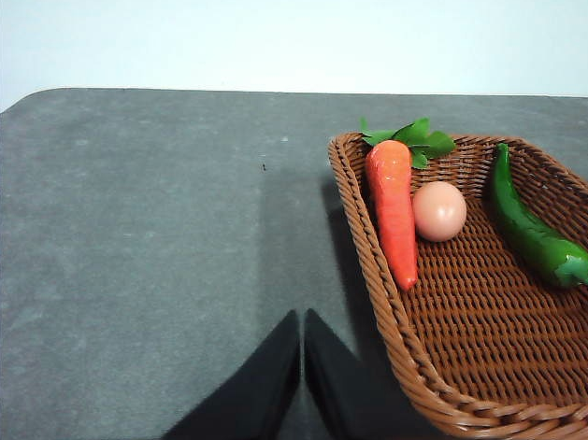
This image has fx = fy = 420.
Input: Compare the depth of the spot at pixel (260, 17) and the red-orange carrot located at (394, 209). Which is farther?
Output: the spot at pixel (260, 17)
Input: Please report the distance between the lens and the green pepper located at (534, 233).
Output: approximately 312 mm
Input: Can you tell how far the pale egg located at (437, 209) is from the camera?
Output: approximately 325 mm
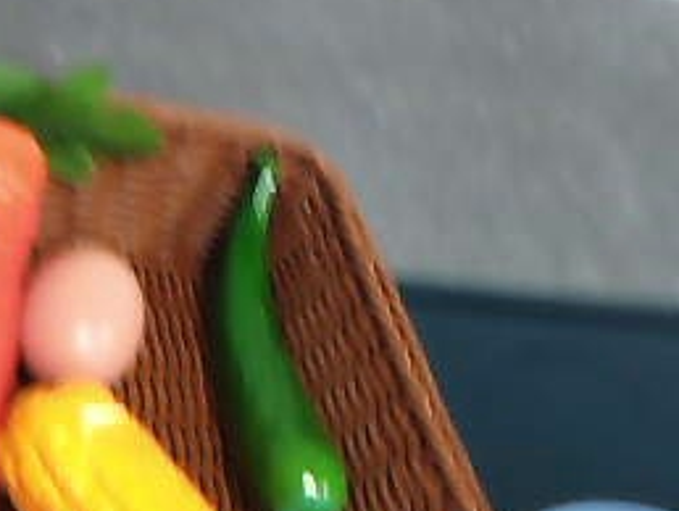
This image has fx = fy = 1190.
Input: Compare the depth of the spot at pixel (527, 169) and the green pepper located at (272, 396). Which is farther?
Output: the spot at pixel (527, 169)
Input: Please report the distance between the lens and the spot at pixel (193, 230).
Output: approximately 486 mm
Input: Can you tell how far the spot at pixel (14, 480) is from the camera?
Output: approximately 335 mm
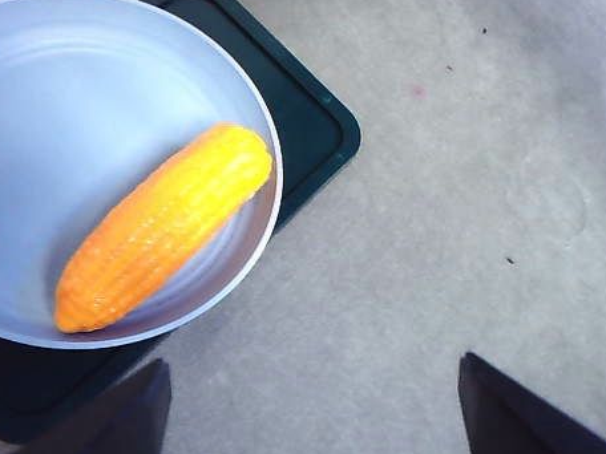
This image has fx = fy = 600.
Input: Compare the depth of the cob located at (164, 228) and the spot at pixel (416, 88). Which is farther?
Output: the spot at pixel (416, 88)
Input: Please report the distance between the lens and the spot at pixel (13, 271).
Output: approximately 306 mm
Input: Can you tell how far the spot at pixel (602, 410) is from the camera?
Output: approximately 378 mm
